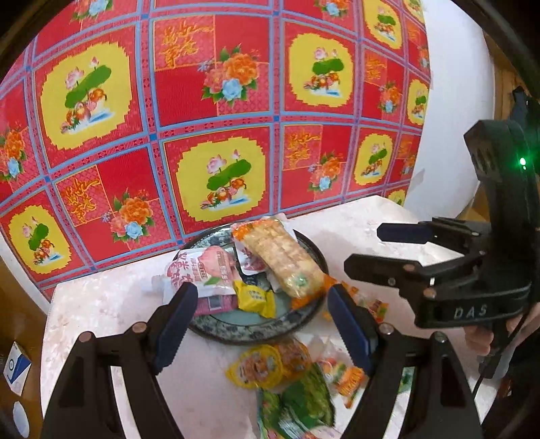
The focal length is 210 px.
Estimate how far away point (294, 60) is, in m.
0.187
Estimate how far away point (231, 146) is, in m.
0.227
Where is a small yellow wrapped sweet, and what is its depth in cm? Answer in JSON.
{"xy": [253, 299], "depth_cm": 17.4}
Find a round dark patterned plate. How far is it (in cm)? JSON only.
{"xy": [236, 333], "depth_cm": 16.6}
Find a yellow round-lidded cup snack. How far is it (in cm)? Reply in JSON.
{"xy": [258, 366], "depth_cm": 13.3}
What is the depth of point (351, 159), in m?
0.318
